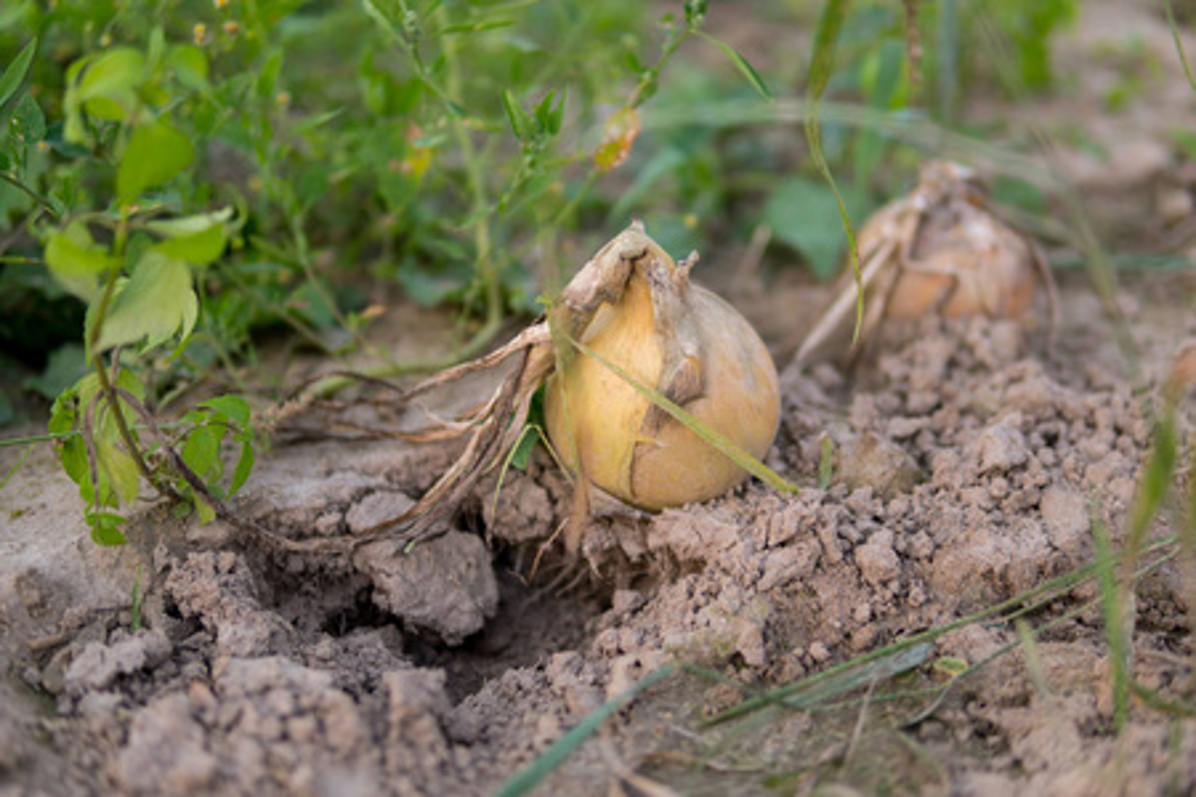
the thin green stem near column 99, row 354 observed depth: 50.8 centimeters
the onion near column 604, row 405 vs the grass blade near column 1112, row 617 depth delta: 8.6 centimeters
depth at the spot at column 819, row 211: 79.6 centimeters
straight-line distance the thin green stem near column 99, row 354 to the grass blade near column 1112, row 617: 32.7 centimeters
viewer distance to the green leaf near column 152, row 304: 51.6 centimeters
